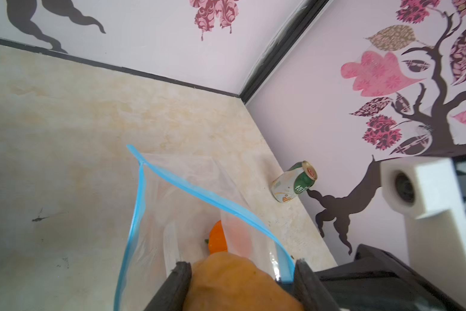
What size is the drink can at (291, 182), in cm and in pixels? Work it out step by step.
Physical size ≈ 12.3 cm
Edge pixels: (273, 195), (313, 168)
Size in the image = √((313 - 273)² + (195 - 168)²) = 48 px
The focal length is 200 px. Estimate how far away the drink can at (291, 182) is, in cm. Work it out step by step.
Depth = focal length · physical size / size in the image = 200 · 12.3 / 48 = 51.2 cm
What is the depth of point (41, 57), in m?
0.353
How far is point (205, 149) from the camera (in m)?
0.484
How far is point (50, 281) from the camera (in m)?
0.219
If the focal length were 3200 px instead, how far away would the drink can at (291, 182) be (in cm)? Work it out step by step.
Depth = focal length · physical size / size in the image = 3200 · 12.3 / 48 = 820.0 cm
